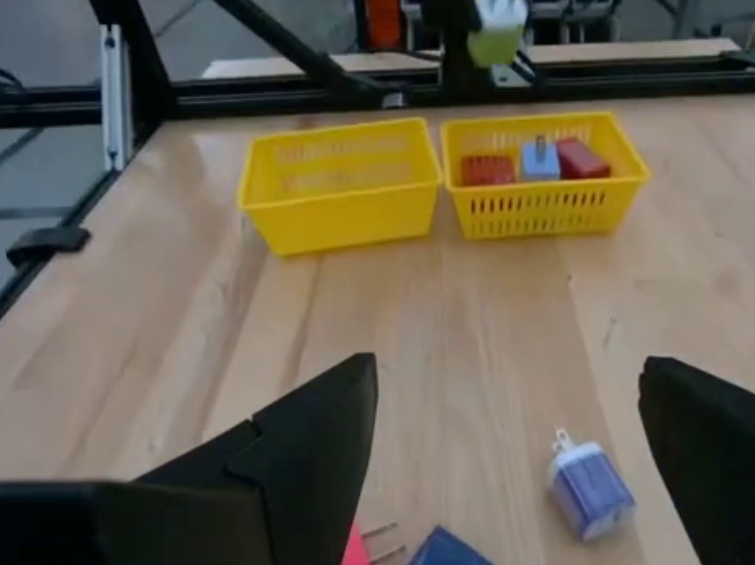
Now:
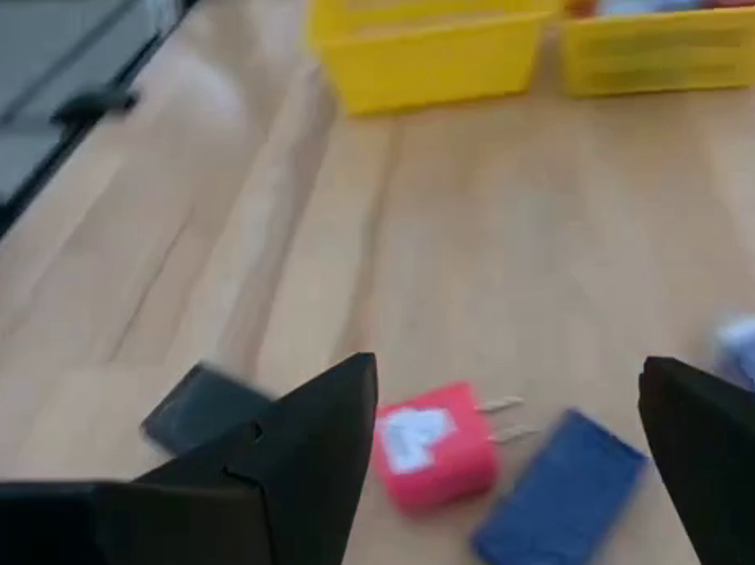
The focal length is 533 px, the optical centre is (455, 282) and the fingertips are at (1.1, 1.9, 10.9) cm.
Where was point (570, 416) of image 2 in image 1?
[437, 531]
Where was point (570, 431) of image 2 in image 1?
[437, 543]
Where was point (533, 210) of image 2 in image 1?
[425, 342]
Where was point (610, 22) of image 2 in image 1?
[491, 189]
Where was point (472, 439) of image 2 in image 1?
[359, 560]
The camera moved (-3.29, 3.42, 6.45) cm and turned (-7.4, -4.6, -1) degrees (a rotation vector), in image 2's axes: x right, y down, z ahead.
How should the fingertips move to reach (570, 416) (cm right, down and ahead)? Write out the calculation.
In image 1: (437, 531)
Lens distortion: small
Corrected for the turn = (437, 531) rotated by (7.4, 4.6, 1) degrees = (476, 452)
Parallax in x = 476 - 570 = -94 px
Pixels from centre = 476 - 455 = 21 px
Depth = (focal length * move right - pixels from centre * move ahead) / parallax = (533 * (-3.29) - 21 * 6.45) / (-94) = (-1753.57 - 135.45) / (-94) = -1889.02 / (-94) = 20.1 cm
Right of the camera = (x - centre x) * depth / focal length = (570 - 455) * 20.1 / 533 = 4.3 cm
Down from the camera = (y - centre y) * depth / focal length = (416 - 282) * 20.1 / 533 = 5.1 cm
From the fingertips = (right, down, depth) - fingertips = (4.3, 5.1, 20.1) - (1.1, 1.9, 10.9) = (3.2, 3.2, 9.2) cm
Between the fingers? no
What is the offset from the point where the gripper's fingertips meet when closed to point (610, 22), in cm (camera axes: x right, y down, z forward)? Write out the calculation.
In image 1: (491, 189)
Lens distortion: small
Corrected for the turn = (491, 189) rotated by (7.4, 4.6, 1) degrees = (539, 116)
Parallax in y = 116 - 22 = 94 px
Pixels from centre = 116 - 282 = -166 px
Depth = (focal length * move down - pixels from centre * move ahead) / parallax = (533 * 3.42 - (-166) * 6.45) / 94 = (1822.86 - (-1070.7)) / 94 = 2893.56 / 94 = 30.8 cm
Right of the camera: about 9.0 cm
Down from the camera: about -15.2 cm
From the fingertips = (right, down, depth) - fingertips = (9.0, -15.2, 30.8) - (1.1, 1.9, 10.9) = (7.9, -17.1, 19.9) cm
Between the fingers? no
